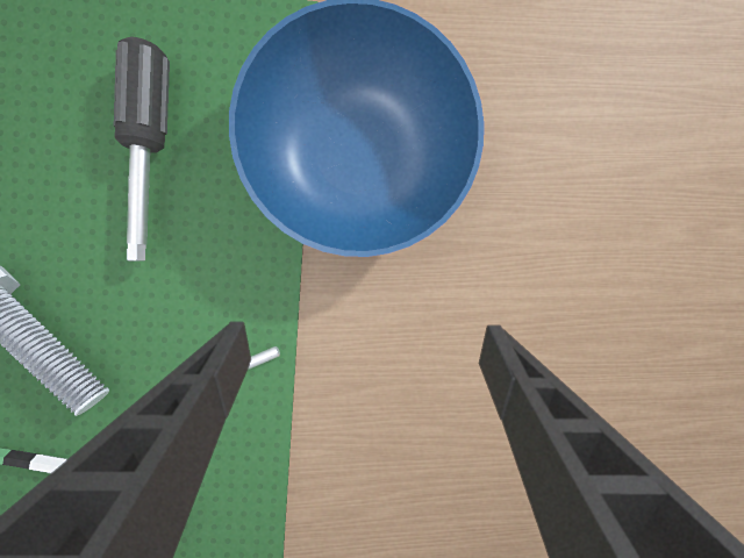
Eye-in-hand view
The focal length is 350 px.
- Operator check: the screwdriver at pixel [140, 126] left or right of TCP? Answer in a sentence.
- The lateral correction needed for the screwdriver at pixel [140, 126] is to the left.
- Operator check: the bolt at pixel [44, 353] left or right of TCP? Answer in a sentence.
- The lateral correction needed for the bolt at pixel [44, 353] is to the left.
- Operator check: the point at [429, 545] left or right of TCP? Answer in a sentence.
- The lateral correction needed for the point at [429, 545] is to the right.
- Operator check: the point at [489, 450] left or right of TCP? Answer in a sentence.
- The lateral correction needed for the point at [489, 450] is to the right.
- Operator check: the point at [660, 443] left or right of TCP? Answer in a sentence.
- The lateral correction needed for the point at [660, 443] is to the right.
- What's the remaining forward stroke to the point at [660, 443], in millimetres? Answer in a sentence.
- Counting only the direction the gripper points, the point at [660, 443] is ahead of the jaw tips by 65 millimetres.
